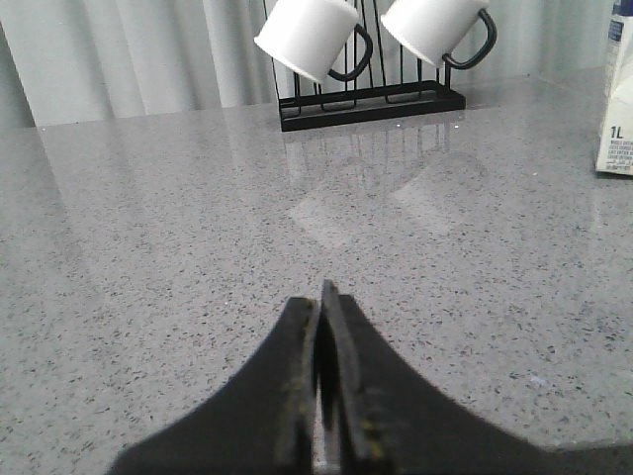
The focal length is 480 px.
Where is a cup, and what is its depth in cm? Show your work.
Location: (429, 27)
Edges: (391, 34), (497, 34)
Apparent size = 497 - 391 = 106 px
Physical size ≈ 11.2 cm
Depth = focal length × physical size / apparent size = 480 × 11.2 / 106 = 50.7 cm
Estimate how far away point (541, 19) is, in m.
0.725
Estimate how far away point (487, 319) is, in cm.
23.4
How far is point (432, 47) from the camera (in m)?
0.535
